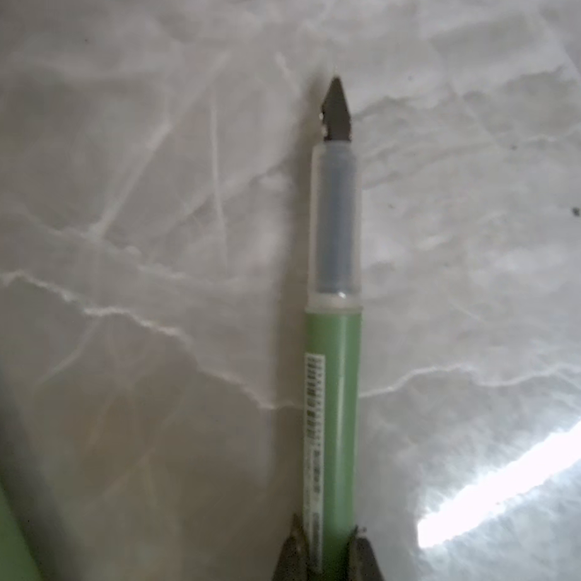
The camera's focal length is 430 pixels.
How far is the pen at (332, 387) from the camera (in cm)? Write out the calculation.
Actual size ≈ 1.1 cm
Edges: (304, 386), (357, 388)
Size in pixels = √((357 - 304)² + (388 - 386)²) = 53 px
Distance = focal length · actual size / size in pixels = 430 · 1.1 / 53 = 8.9 cm
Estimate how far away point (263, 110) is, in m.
0.092
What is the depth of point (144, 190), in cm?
9.2
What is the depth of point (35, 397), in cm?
9.4
